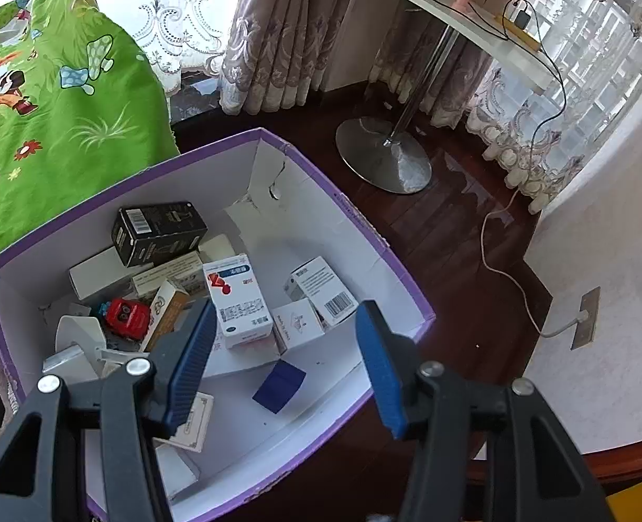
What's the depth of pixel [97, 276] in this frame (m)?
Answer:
0.250 m.
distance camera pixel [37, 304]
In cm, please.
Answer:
23.1 cm.
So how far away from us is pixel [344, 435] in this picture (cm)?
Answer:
74.4 cm.
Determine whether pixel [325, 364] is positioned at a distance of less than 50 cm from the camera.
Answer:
Yes.
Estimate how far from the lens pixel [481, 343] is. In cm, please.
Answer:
98.1 cm.
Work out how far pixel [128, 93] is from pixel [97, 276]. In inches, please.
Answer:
7.4 in.
